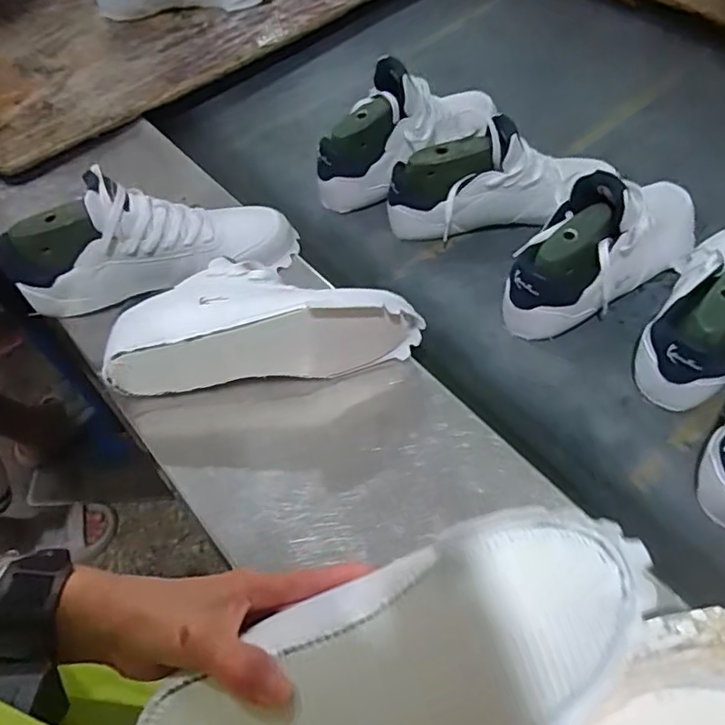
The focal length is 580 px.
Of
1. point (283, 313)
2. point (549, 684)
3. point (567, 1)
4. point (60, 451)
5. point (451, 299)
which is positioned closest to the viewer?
point (549, 684)

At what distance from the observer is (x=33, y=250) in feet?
1.797

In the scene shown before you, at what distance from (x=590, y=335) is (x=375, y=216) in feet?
0.964

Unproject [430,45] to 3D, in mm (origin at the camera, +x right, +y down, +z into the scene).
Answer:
(105, -488, 888)

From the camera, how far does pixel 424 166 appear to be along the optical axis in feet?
2.055

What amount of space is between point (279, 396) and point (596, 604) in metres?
0.345

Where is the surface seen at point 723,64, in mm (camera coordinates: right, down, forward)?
(506, -418, 809)

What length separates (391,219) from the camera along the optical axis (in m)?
0.681

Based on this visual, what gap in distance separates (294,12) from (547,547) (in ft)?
3.025

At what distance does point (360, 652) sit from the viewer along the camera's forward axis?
302 millimetres

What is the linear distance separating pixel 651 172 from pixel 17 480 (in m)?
1.320

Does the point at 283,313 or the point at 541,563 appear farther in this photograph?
the point at 283,313

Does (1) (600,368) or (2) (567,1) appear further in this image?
(2) (567,1)

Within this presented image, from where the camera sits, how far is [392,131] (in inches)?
26.24

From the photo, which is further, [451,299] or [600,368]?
[451,299]

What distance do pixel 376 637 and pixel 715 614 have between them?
7.88 inches

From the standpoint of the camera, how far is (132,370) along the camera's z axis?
504mm

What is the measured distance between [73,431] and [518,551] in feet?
4.007

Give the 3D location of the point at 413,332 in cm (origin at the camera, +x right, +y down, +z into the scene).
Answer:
(4.6, -2.7, 52.7)

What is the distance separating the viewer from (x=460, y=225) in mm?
668

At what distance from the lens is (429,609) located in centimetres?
30.1

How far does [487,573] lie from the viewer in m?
0.298

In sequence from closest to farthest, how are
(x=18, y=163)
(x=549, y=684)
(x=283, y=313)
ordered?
(x=549, y=684) < (x=283, y=313) < (x=18, y=163)
